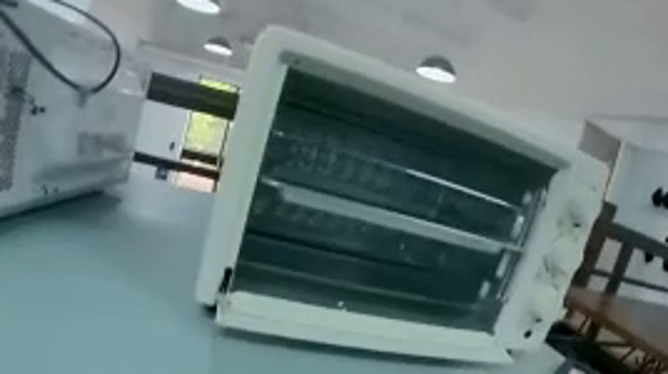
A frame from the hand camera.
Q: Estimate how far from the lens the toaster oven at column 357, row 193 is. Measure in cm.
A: About 35.6cm
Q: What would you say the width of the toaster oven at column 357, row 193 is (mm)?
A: About 243mm
